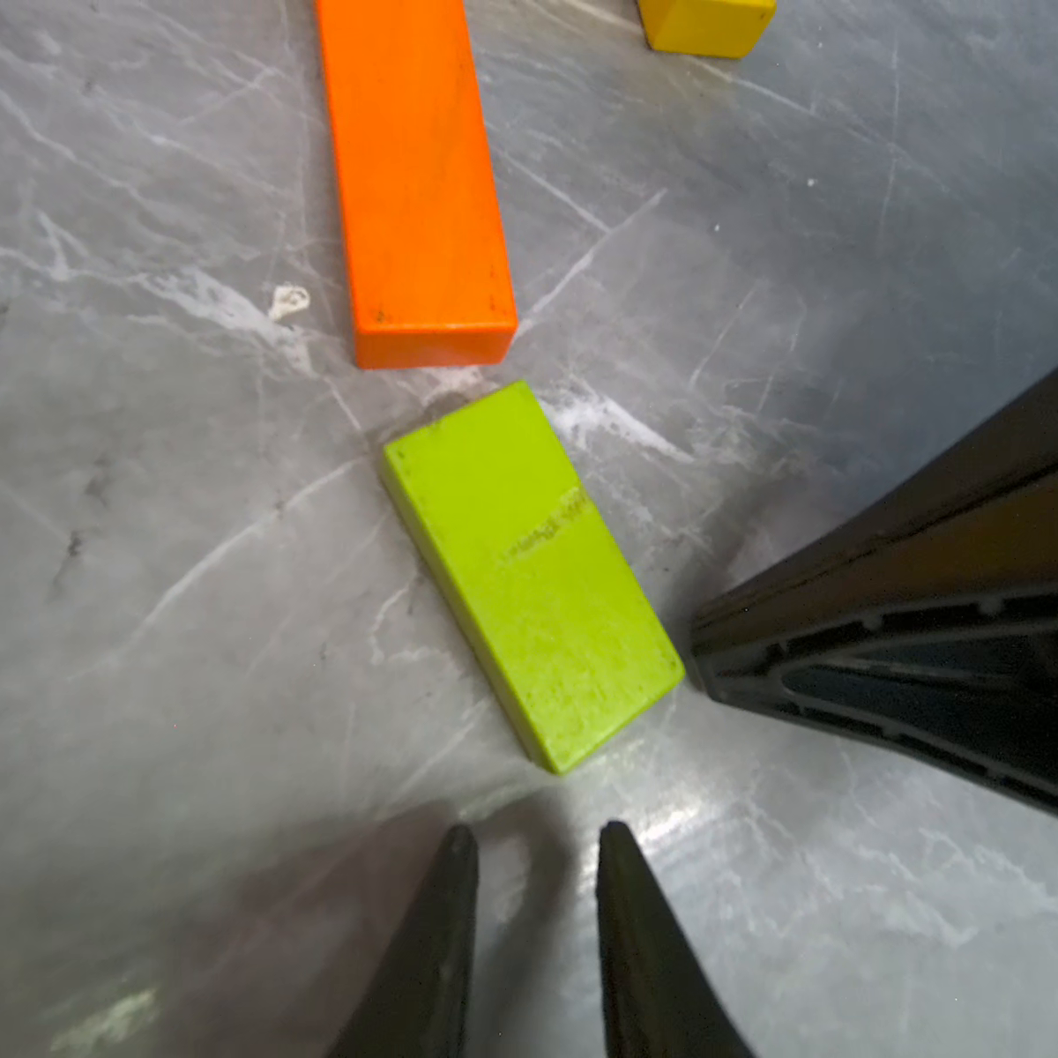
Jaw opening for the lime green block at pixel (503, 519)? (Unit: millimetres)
29 millimeters
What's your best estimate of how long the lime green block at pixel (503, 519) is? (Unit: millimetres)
57 millimeters
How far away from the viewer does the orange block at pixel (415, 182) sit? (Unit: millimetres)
108 millimeters
